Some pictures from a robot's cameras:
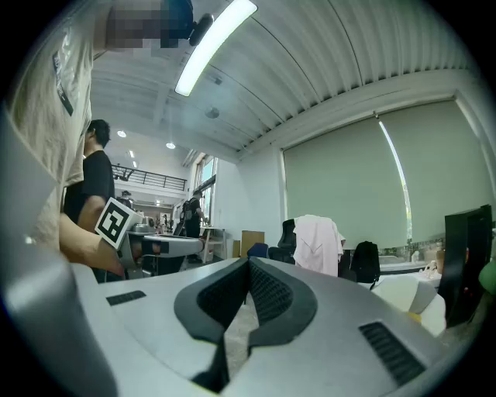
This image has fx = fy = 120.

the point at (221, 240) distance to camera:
2.56 m
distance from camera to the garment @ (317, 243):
0.50 m
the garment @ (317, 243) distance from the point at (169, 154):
7.88 m
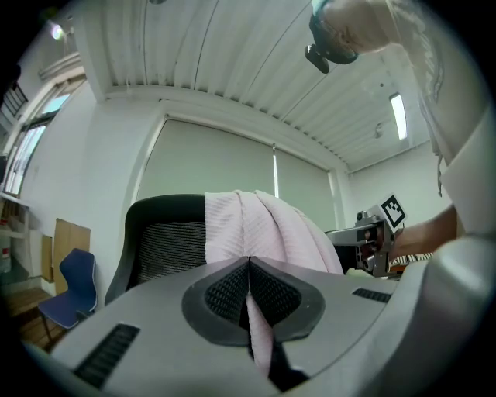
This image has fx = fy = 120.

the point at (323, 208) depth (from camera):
2.21 m
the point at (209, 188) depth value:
1.35 m
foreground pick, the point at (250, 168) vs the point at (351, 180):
the point at (250, 168)
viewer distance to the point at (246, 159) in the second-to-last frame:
2.74 m
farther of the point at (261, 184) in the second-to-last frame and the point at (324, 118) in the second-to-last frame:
the point at (261, 184) in the second-to-last frame
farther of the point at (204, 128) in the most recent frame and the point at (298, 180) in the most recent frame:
the point at (298, 180) in the most recent frame
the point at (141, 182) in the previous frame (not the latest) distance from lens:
5.25 m
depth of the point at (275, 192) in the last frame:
1.76 m
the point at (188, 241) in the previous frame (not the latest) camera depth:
0.19 m
